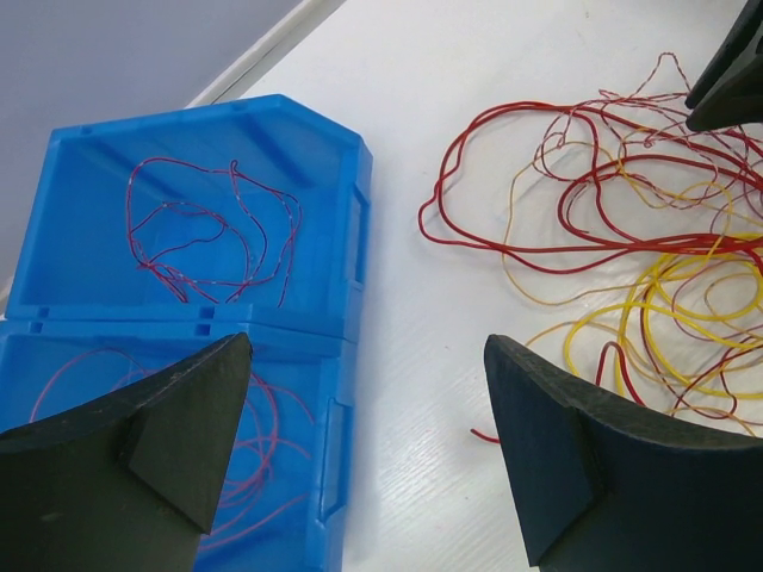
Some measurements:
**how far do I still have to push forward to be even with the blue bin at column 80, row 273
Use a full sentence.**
Measured along the approach axis, the fingertips are short of the blue bin at column 80, row 273 by 6.3 inches.

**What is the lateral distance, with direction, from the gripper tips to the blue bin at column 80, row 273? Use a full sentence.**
Centering the tool tip on the blue bin at column 80, row 273 calls for a sideways translation of 9.2 inches left.

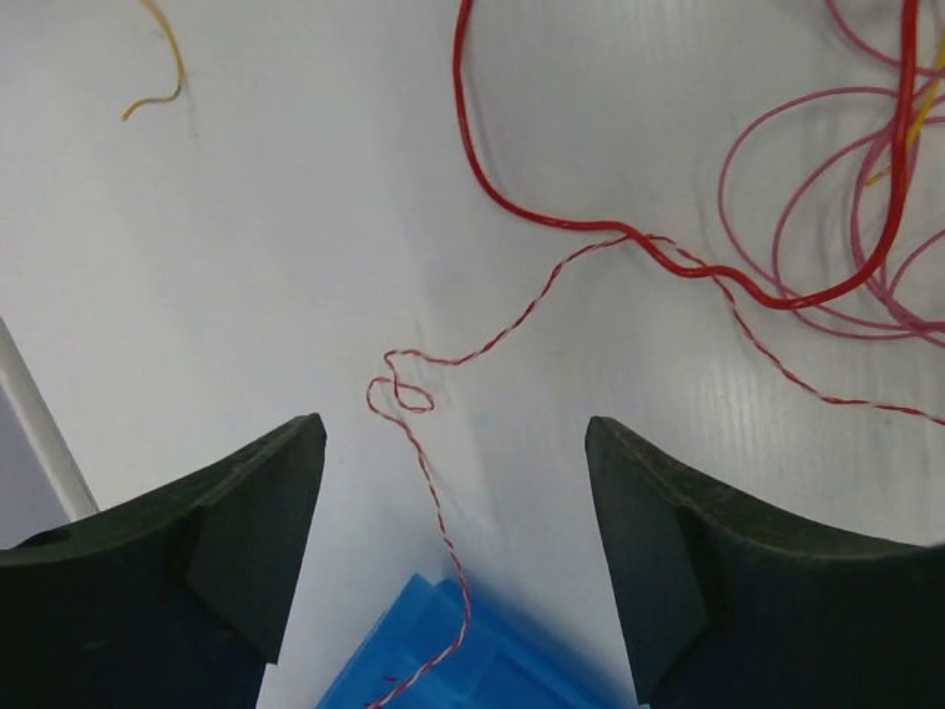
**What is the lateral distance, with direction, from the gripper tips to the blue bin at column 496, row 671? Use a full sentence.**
Centering the tool tip on the blue bin calls for a sideways translation of 0.5 inches right.

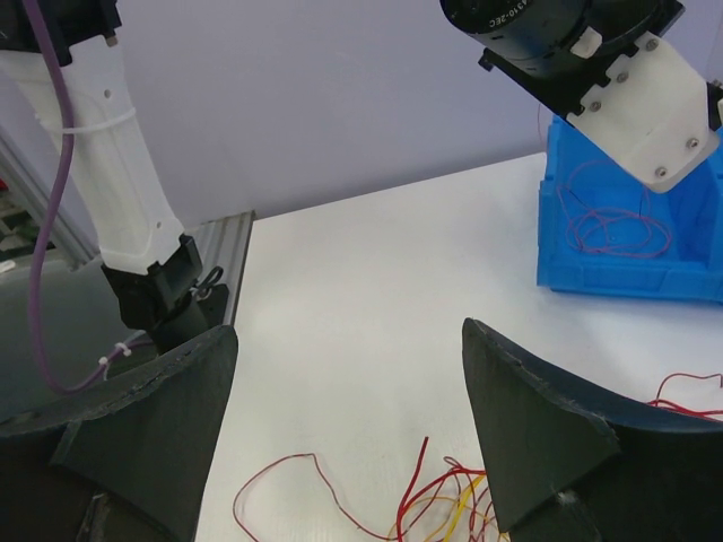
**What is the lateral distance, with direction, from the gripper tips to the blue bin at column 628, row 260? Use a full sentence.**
Centering the tool tip on the blue bin calls for a sideways translation of 9.9 inches right.

